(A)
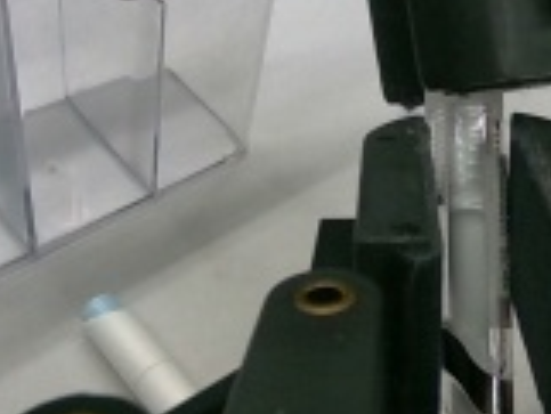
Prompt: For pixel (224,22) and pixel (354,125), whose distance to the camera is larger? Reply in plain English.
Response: Of pixel (224,22) and pixel (354,125), the more remote from the camera is pixel (354,125).

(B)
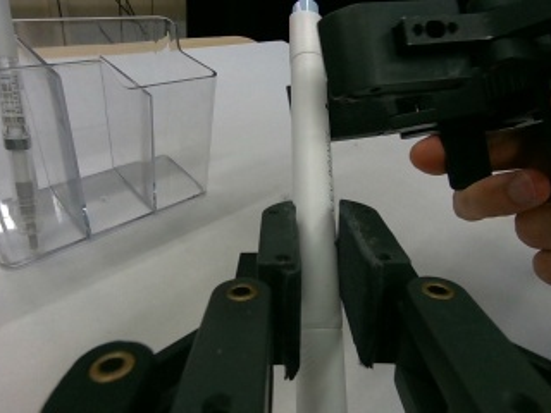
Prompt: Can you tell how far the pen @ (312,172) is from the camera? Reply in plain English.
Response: The pen @ (312,172) appears at a camera distance of 0.098 m.

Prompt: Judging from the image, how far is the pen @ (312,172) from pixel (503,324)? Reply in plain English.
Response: distance from the pen @ (312,172) to pixel (503,324) is roughly 0.194 m

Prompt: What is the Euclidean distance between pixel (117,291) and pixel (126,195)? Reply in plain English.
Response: The vector from pixel (117,291) to pixel (126,195) has a length of 0.056 m.

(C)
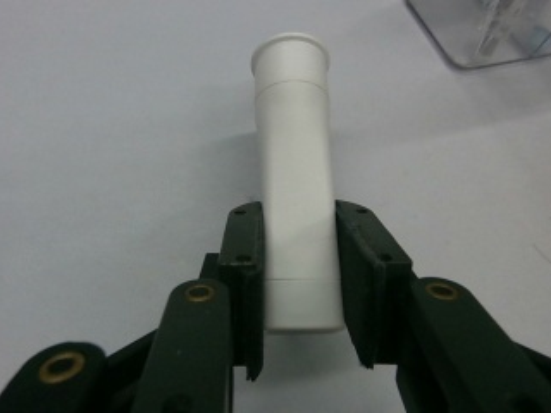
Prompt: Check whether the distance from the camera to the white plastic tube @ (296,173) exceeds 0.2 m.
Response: nope

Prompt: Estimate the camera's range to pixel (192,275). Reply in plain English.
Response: The camera sees pixel (192,275) at a depth of 0.122 m.

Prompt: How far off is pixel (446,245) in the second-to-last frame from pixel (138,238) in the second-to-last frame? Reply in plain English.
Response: The actual distance between pixel (138,238) in the second-to-last frame and pixel (446,245) in the second-to-last frame is close to 0.212 m.

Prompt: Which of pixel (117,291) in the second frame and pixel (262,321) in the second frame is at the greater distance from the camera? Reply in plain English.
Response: Ranking pixel (117,291) in the second frame and pixel (262,321) in the second frame by depth, the farther comes out as pixel (117,291) in the second frame.

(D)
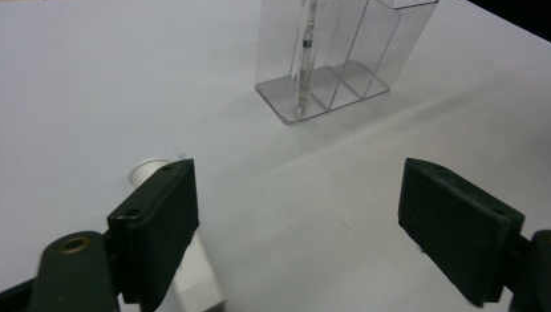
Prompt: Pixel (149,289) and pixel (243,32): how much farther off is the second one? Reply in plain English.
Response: Subtracting the depth of pixel (149,289) from that of pixel (243,32) gives 0.259 m.

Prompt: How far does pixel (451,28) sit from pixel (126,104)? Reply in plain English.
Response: The direct distance between pixel (126,104) and pixel (451,28) works out to 0.436 m.

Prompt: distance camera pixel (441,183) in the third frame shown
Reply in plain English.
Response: Looking through the camera, pixel (441,183) in the third frame shown is about 0.150 m away.

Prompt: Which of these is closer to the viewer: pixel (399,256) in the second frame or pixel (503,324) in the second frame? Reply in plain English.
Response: Pixel (399,256) in the second frame and pixel (503,324) in the second frame differ in depth, and the closer of them is pixel (399,256) in the second frame.

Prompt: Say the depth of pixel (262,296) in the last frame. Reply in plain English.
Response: In camera coordinates, pixel (262,296) in the last frame has a depth of 0.150 m.

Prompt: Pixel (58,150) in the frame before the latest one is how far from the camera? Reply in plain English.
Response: The depth of pixel (58,150) in the frame before the latest one is 0.138 m.

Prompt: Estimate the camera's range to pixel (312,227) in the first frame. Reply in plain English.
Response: Pixel (312,227) in the first frame is at a depth of 0.266 m.

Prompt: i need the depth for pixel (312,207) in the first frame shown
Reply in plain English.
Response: Pixel (312,207) in the first frame shown sits 0.272 m from the camera.

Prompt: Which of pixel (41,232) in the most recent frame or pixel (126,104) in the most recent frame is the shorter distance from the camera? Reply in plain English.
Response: Of pixel (41,232) in the most recent frame and pixel (126,104) in the most recent frame, the camera is closer to pixel (41,232) in the most recent frame.

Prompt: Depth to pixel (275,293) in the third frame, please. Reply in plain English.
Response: Pixel (275,293) in the third frame has a depth from the camera of 0.080 m.

